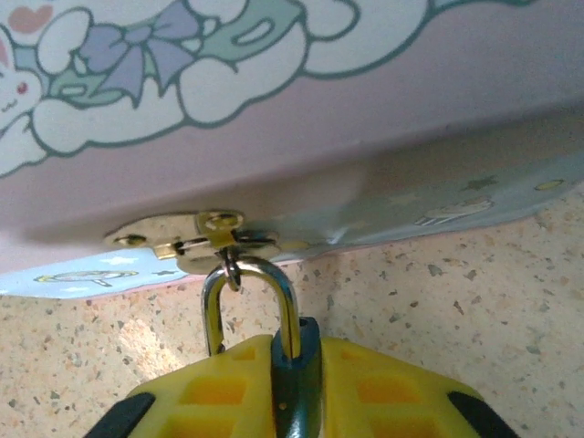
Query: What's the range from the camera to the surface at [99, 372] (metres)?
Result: 0.122 m
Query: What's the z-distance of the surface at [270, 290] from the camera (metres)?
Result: 0.116 m
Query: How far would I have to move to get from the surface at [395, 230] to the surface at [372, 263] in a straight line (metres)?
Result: 0.021 m
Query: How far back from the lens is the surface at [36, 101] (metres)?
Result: 0.055 m
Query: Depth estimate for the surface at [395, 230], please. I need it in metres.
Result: 0.092 m
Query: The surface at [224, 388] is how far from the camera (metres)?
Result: 0.072 m
